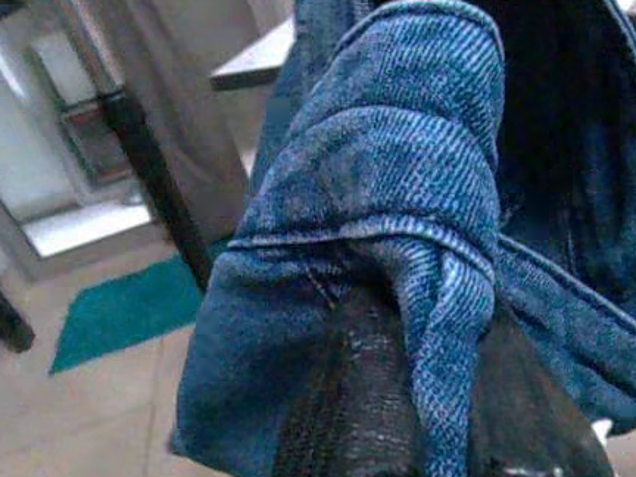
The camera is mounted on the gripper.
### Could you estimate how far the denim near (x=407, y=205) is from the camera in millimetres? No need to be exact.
roughly 73 mm

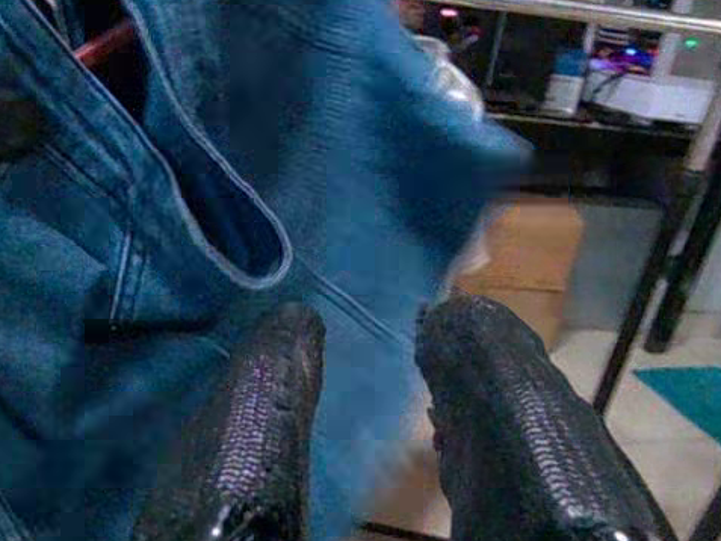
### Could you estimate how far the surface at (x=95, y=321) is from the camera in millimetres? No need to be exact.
roughly 221 mm

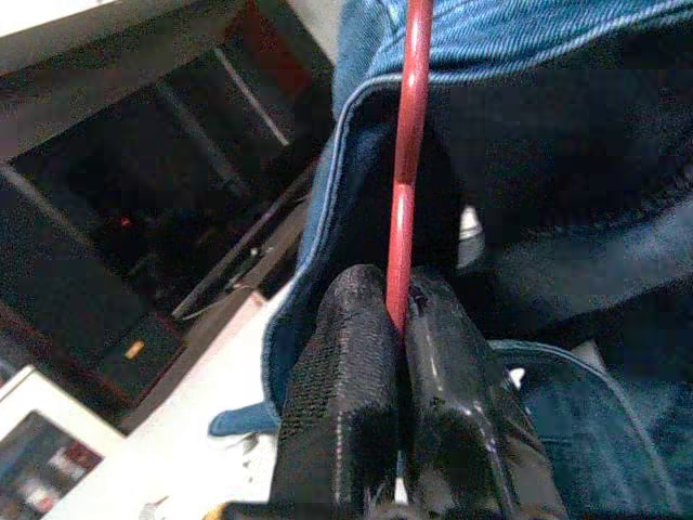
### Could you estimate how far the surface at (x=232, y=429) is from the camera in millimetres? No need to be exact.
roughly 369 mm

